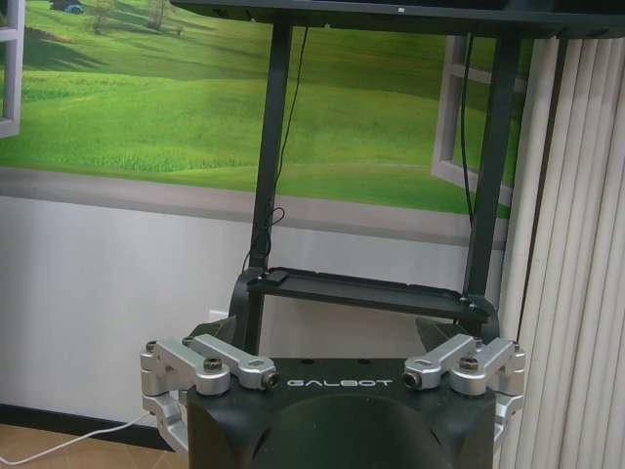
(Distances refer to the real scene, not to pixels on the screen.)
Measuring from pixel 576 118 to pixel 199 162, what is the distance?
918 millimetres

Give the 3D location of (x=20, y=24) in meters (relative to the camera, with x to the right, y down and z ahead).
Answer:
(-0.802, -0.598, 1.060)

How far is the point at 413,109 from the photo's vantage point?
0.99 metres

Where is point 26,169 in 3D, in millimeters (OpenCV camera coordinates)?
(-811, -199, 1090)

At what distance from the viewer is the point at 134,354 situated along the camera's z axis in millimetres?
1088

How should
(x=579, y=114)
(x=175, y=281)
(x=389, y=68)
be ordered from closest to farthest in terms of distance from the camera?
(x=579, y=114) → (x=389, y=68) → (x=175, y=281)

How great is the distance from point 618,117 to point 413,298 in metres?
0.60

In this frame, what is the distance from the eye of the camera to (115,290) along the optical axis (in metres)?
1.10

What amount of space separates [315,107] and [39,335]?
1.05 m

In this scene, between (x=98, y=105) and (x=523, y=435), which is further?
(x=98, y=105)

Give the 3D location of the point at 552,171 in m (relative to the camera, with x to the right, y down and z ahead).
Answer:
(0.548, -0.150, 0.848)

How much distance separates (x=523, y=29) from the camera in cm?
75.6

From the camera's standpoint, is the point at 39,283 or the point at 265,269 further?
the point at 39,283

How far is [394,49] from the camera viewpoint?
0.99 meters

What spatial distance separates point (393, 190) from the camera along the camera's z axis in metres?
1.01

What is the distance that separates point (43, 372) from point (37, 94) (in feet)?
2.68

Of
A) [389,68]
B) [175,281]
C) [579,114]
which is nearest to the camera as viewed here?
[579,114]

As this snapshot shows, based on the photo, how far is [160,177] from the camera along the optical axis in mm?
1061

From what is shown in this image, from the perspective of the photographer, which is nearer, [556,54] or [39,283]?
[556,54]

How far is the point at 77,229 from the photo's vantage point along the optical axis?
43.01 inches

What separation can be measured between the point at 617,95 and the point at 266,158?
78.9 centimetres

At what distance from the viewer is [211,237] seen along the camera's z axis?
3.485 feet

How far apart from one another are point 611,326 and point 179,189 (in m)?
1.11
